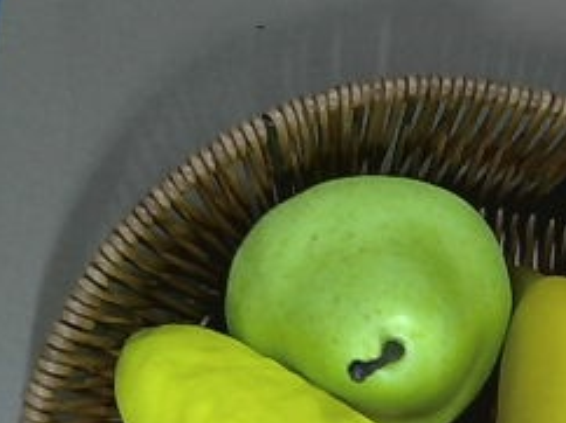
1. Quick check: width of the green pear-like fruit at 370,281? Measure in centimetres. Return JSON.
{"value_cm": 6.8}
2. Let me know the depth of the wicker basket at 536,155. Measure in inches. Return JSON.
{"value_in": 12.4}
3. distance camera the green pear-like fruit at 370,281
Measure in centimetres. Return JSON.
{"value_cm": 25.8}
